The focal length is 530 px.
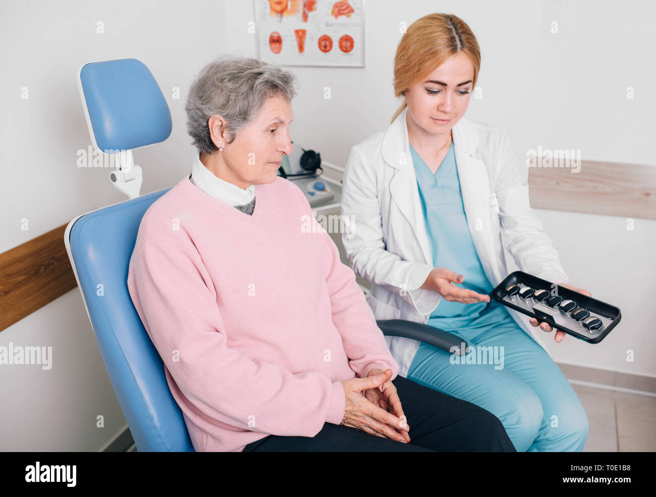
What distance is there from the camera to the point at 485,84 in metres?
2.10

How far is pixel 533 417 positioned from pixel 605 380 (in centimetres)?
124

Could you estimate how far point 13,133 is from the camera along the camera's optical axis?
1364 millimetres

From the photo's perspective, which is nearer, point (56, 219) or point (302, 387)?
point (302, 387)

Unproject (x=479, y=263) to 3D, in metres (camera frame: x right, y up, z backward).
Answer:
(0.47, -0.05, -1.61)

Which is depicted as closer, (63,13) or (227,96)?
(227,96)

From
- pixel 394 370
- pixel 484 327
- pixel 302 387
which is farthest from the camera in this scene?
pixel 484 327

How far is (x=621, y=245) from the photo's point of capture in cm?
211

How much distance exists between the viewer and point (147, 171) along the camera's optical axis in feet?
6.36

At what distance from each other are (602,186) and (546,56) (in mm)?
545

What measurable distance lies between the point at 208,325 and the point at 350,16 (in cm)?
164

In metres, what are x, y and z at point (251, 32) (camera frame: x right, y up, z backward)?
(-0.35, 0.98, -2.38)

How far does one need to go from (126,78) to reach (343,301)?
0.75m

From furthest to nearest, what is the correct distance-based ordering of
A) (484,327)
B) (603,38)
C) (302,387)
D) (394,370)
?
(603,38) → (484,327) → (394,370) → (302,387)

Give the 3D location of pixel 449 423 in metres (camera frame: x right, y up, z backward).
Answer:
(0.28, -0.40, -1.21)

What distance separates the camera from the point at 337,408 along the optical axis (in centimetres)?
111

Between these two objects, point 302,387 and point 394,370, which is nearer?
point 302,387

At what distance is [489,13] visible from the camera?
202 centimetres

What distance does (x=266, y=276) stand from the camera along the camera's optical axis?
3.80 feet

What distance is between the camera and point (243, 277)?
3.70 feet

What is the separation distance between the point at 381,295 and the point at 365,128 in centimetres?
98

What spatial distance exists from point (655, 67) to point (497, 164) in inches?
31.2

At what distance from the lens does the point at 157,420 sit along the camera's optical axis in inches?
42.2
